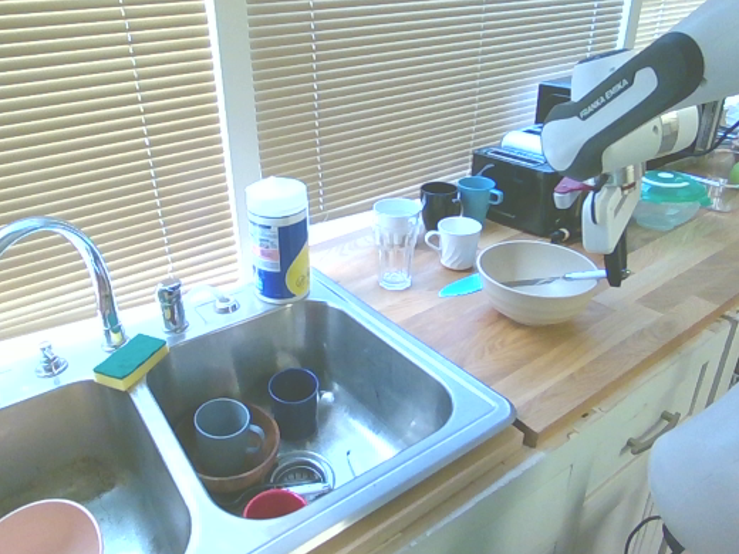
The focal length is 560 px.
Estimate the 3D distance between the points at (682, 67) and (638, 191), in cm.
42.7
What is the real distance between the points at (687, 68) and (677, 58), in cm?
1.2
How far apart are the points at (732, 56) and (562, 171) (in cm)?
23.2
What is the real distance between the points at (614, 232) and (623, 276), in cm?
11.6
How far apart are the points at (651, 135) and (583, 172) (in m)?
0.084
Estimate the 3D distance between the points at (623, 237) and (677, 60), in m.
0.409
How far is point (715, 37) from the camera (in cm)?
47.9
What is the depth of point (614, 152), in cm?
65.3
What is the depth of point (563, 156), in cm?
67.2
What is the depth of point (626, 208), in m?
0.816
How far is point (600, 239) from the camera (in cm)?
75.8
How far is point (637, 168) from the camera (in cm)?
76.6
